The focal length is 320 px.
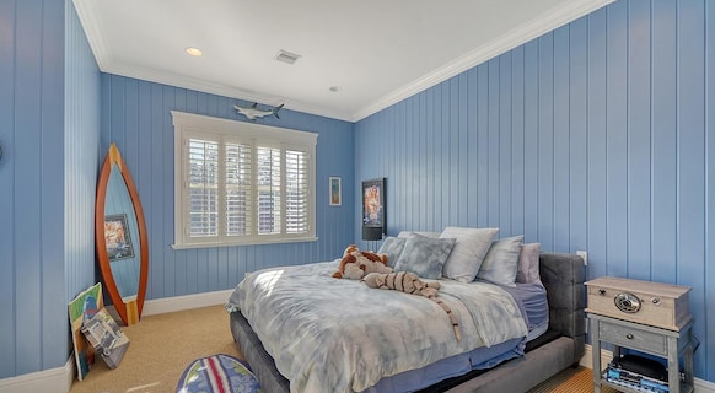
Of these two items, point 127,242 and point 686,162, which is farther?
point 127,242

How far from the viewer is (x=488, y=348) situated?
1.88 meters

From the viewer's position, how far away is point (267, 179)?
453 cm

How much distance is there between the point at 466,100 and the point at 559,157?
118cm

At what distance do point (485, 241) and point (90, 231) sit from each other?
3608 millimetres

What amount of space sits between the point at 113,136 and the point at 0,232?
190cm

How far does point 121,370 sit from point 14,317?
78 centimetres

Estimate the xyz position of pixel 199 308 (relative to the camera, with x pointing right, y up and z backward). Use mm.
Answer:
(-1953, -1395, -3911)

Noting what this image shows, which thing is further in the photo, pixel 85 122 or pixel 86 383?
pixel 85 122

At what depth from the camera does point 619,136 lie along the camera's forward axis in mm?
2308

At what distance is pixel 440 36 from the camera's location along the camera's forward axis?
2975 millimetres

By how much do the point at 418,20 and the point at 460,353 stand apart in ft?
8.42

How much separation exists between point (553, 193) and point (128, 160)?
439 centimetres

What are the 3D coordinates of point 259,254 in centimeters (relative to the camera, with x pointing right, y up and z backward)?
(-137, -82, -445)

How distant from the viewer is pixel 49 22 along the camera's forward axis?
2.14 meters

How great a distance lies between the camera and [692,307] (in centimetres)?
197

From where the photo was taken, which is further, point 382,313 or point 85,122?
point 85,122

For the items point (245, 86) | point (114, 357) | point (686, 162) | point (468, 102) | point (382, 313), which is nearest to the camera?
point (382, 313)

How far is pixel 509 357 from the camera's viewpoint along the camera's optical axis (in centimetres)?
197

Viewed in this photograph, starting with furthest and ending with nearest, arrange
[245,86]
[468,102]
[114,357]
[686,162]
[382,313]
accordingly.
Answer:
[245,86], [468,102], [114,357], [686,162], [382,313]

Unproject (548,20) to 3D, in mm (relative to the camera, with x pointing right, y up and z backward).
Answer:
(1592, 1465, -2676)

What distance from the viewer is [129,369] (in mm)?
2414

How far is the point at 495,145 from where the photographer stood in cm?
314
